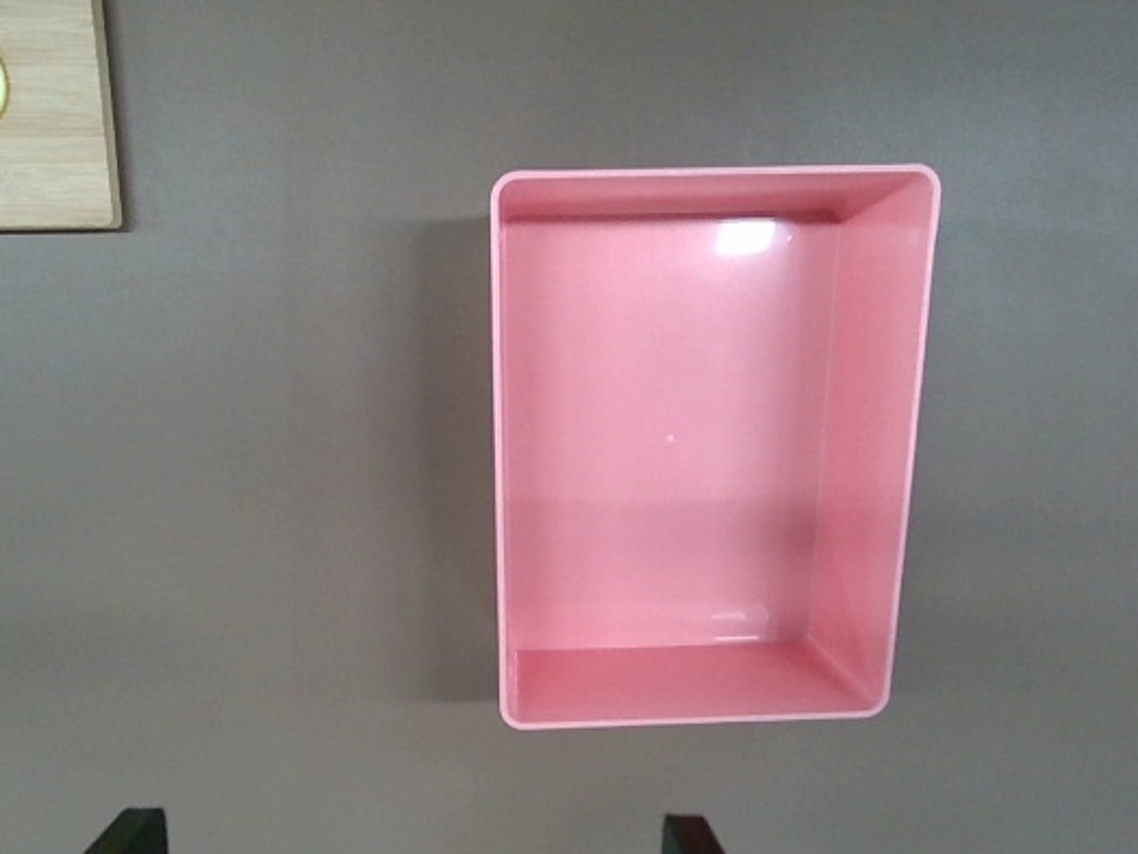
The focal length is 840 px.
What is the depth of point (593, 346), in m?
0.557
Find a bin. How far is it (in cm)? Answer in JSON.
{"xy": [691, 435], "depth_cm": 57.3}
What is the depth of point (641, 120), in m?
0.526
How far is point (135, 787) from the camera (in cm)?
63.0
